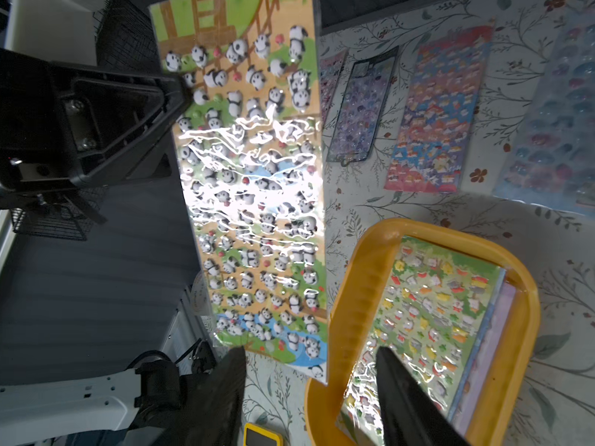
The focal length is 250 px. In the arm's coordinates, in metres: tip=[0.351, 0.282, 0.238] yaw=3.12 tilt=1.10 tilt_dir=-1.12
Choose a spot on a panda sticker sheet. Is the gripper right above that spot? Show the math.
Panda sticker sheet: pixel (240, 48)
Going straight down, the gripper lands at: (457, 355)
Error right in the image ≈ -0.008 m
Error up in the image ≈ 0.129 m
Image right, in the arm's axes = (cos(yaw), sin(yaw)) = (cos(3.12), sin(3.12)) = (-1.000, 0.022)
Image up, in the arm's axes = (-sin(yaw), cos(yaw)) = (-0.022, -1.000)
Move = error right × image right + error up × image up = -0.008 × (-1.000, 0.022) + 0.129 × (-0.022, -1.000) = (0.005, -0.129) m
Target = tip + move = (0.351, 0.282) + (0.005, -0.129) = (0.356, 0.153) m
Length of the move = √(0.005² + (-0.129)²) = 0.129 m
Lined up (within 0.02 m)? 0.129 ≥ 0.02, so no
